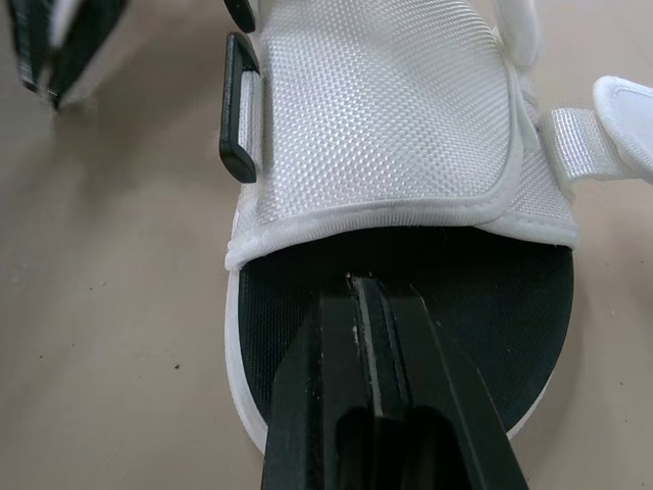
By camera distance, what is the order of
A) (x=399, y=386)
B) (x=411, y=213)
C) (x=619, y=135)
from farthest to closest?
(x=619, y=135), (x=411, y=213), (x=399, y=386)

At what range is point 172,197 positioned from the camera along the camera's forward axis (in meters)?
0.14

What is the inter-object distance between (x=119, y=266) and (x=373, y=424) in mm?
97

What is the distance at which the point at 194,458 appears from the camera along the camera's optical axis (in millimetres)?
94

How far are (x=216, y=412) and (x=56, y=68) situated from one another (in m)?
0.11

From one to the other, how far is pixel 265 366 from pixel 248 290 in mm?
20

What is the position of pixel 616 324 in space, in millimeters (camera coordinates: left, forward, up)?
(-95, 129, -26)

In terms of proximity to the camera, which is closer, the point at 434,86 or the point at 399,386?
the point at 399,386

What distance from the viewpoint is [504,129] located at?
11.6cm

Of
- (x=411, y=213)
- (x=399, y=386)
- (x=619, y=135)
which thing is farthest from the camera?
(x=619, y=135)

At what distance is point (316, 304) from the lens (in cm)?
7.5

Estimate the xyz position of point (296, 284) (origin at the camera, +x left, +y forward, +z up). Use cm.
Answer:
(0.8, 10.3, -1.0)

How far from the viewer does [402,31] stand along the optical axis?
0.11 m

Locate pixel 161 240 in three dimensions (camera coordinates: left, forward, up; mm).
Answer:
(53, 126, 2)

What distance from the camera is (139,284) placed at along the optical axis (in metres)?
0.12

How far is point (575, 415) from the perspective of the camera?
11.1cm

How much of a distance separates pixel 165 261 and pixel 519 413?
0.11m

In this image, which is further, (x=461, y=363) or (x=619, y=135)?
(x=619, y=135)

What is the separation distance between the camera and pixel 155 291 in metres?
0.12

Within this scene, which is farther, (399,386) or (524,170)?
(524,170)

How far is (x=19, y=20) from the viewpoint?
11.5cm

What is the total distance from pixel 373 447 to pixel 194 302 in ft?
0.25

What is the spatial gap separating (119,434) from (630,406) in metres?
0.14
